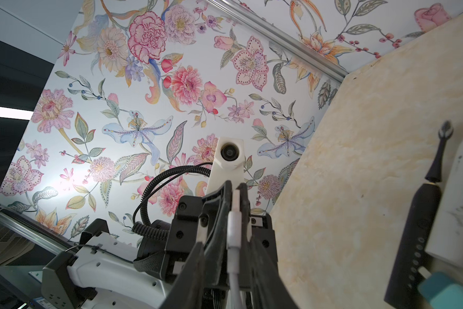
Question: Gripper needs to go left or right to reach the black toothbrush at (x=418, y=228)?
Answer: right

Question: What's the forward offset of the black toothbrush at (x=418, y=228) from the fingertips along the tool axis?
Answer: ~7.7 centimeters

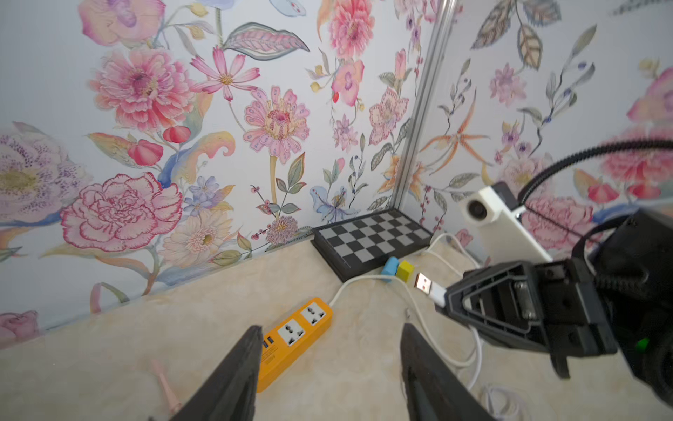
Question: Gripper needs to go left or right to reach the orange power strip at (x=292, y=339)?
Answer: left

Question: What's the forward offset of the orange power strip at (x=292, y=339) from the fingertips along the tool axis?
Answer: ~17.9 centimeters

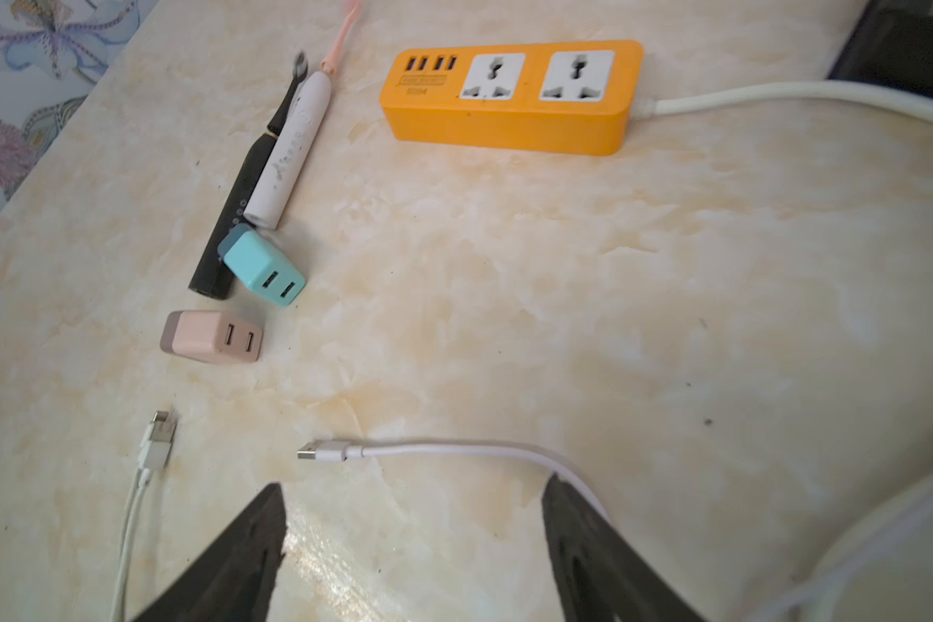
Question: Gripper needs to go left or right to reach the white toothbrush at (x=293, y=149)?
Answer: left

Question: What's the forward offset of the black toothbrush at (x=242, y=186) from the fingertips along the tool axis?
Answer: ~23.1 centimeters

